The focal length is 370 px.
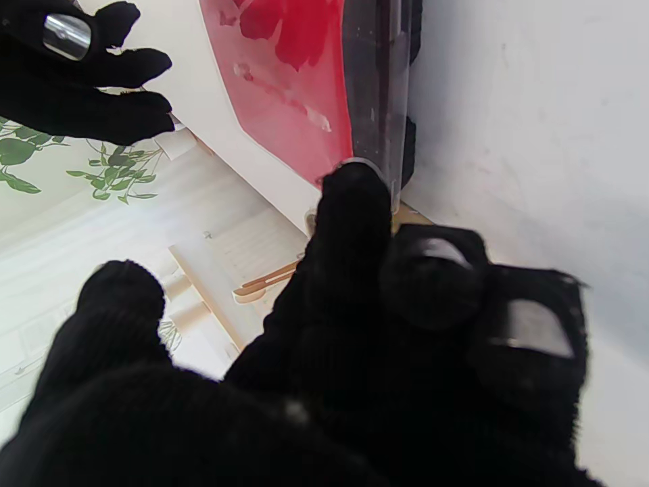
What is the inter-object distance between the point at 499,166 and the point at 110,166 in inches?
30.54

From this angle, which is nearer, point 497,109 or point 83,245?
point 497,109

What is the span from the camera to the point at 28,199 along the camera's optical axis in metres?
0.702

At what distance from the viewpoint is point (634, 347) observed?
7.98 inches

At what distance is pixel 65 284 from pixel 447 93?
2.094 ft

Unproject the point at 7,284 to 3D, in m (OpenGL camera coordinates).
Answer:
(-0.511, -0.066, -0.590)

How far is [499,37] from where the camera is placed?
15.8 cm

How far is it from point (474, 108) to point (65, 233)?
2.346 ft

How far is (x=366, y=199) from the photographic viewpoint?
88 millimetres

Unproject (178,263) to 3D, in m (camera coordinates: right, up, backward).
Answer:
(-0.243, -0.032, -0.612)

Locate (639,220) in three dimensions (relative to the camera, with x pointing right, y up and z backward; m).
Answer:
(0.138, 0.010, -0.160)

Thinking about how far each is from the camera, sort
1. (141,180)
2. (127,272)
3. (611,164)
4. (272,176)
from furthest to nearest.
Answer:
(141,180), (272,176), (611,164), (127,272)

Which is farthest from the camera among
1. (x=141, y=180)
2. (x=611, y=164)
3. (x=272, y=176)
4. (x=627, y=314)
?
(x=141, y=180)

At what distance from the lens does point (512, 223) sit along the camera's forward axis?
8.51 inches

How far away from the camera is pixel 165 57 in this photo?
222mm

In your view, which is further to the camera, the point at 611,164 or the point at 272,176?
the point at 272,176

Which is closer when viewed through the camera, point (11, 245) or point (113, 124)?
point (113, 124)

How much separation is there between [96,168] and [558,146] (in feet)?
2.696

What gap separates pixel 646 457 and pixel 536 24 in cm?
28.8

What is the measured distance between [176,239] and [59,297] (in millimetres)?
194

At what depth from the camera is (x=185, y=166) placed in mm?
749

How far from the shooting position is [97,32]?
189 millimetres

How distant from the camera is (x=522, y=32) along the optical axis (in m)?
0.150
